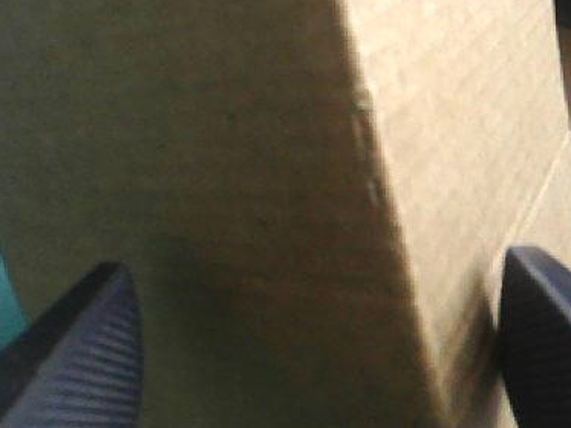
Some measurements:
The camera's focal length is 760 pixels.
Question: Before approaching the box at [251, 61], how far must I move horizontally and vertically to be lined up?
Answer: left 0.9 cm and up 4.3 cm

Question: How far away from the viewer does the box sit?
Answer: approximately 10.0 cm

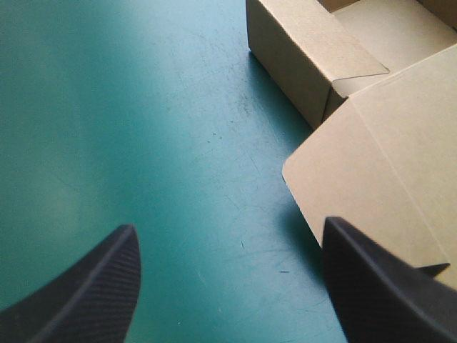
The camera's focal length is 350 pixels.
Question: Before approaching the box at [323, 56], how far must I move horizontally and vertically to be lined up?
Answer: right 9.9 cm and up 3.7 cm

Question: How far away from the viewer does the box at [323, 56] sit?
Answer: approximately 35.7 cm

